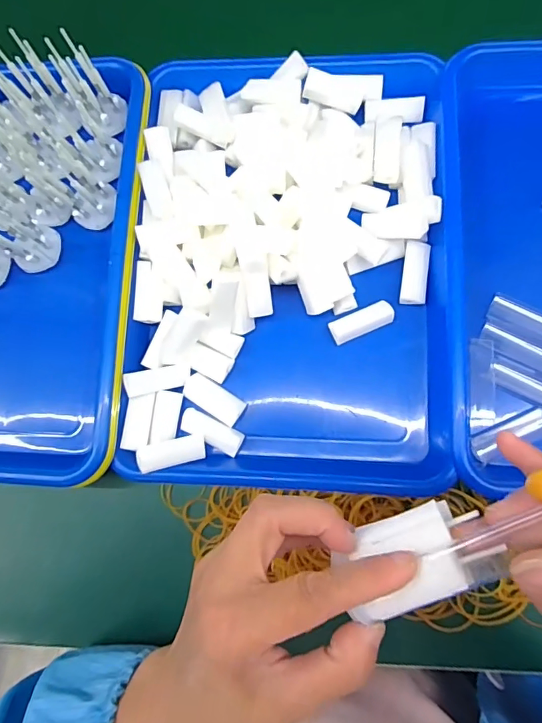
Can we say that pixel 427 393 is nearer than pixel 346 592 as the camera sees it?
No

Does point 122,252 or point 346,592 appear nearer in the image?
point 346,592

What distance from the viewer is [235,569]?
203 mm

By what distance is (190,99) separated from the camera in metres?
0.383

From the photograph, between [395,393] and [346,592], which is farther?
[395,393]

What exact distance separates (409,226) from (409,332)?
0.252ft

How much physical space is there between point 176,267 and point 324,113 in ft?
0.562

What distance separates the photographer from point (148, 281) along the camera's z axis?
35.0 cm

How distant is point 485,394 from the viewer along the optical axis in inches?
12.98

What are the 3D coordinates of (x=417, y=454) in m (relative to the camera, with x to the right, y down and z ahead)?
(0.104, 0.066, 0.329)

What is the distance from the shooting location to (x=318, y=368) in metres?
0.351

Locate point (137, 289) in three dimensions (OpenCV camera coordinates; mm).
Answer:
(-100, -53, 346)

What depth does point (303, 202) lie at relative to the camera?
1.124 ft

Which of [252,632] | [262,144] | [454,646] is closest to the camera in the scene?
[252,632]

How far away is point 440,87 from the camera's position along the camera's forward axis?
0.355m

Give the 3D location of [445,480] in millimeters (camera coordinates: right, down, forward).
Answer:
(114, 78, 303)

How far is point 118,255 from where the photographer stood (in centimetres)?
33.6

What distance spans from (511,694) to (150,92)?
1.744ft

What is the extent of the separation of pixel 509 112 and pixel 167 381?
0.345 m

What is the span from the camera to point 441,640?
1.022 ft

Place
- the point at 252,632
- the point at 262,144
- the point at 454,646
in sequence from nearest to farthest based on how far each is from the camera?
1. the point at 252,632
2. the point at 454,646
3. the point at 262,144

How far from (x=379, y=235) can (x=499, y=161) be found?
4.66 inches

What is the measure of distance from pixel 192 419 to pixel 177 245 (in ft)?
0.427
